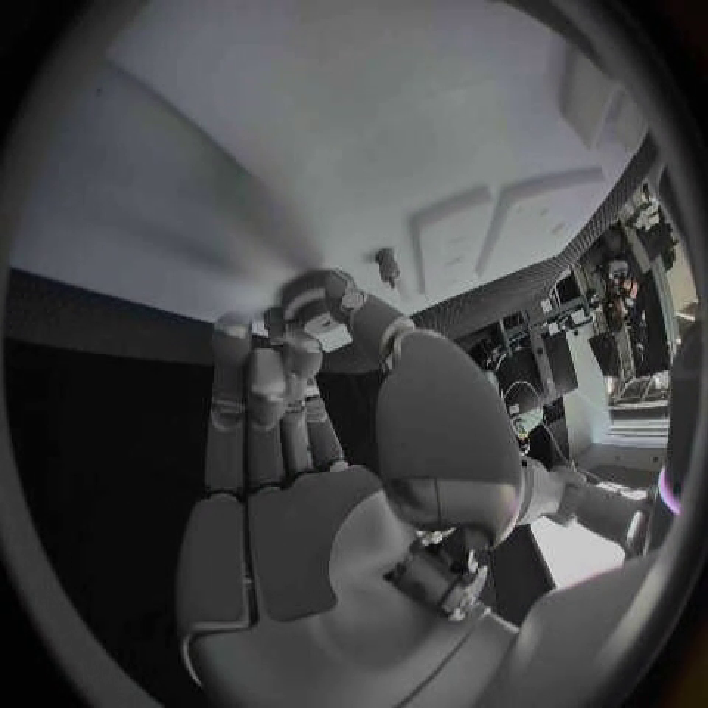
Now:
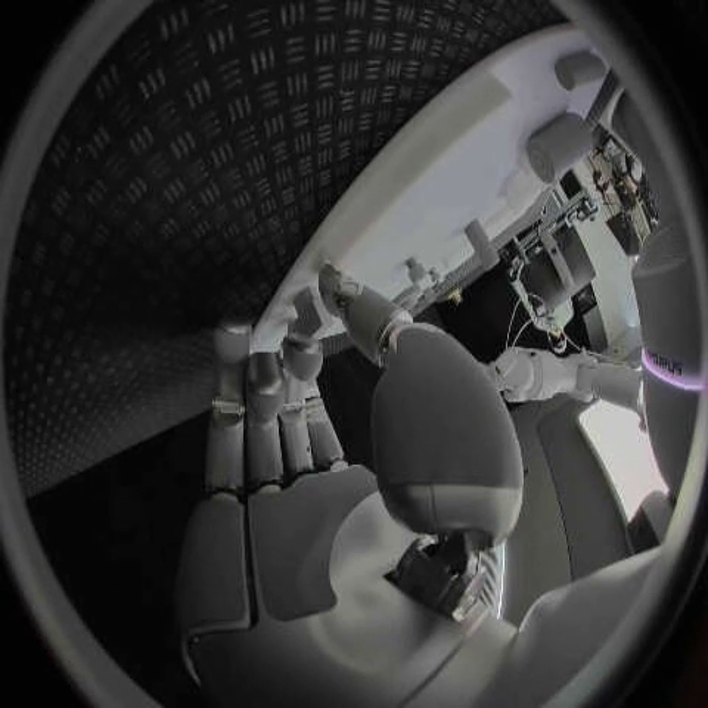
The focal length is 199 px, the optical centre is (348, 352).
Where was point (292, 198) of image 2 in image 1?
moved
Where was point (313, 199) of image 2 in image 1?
moved
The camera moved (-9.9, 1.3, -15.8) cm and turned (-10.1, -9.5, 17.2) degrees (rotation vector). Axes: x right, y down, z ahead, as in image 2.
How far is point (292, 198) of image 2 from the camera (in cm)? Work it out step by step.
Match in image 1: it moved, so can't triangulate
Depth ≈ 6.7 cm
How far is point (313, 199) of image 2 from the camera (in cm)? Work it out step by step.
Match in image 1: it moved, so can't triangulate
Depth ≈ 7.3 cm
